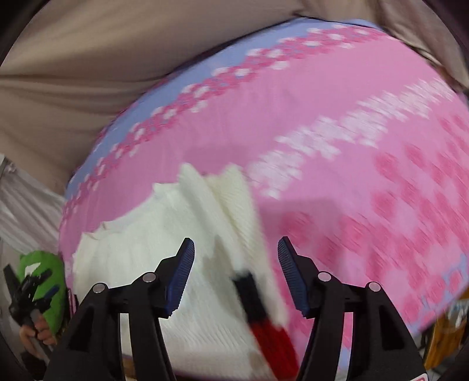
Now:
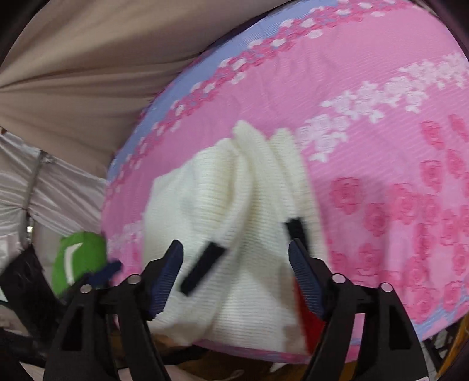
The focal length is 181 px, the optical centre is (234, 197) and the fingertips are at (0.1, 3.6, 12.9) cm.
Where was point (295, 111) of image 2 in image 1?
[251, 145]
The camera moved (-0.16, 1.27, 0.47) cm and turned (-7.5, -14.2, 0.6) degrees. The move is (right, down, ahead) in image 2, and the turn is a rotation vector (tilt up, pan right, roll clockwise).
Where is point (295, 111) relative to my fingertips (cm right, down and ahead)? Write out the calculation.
Match in image 1: (251, 145)
Lens distortion: too large to triangulate
Estimated depth ≈ 20.0 cm
Right of the camera ≈ 7.6 cm
Down from the camera ≈ -10.7 cm
Offset = (right, down, depth) − fingertips = (7.6, -10.7, 20.0) − (0.1, 3.6, 12.9) = (7.5, -14.3, 7.1) cm
Would closing now pinch that exact spot? no
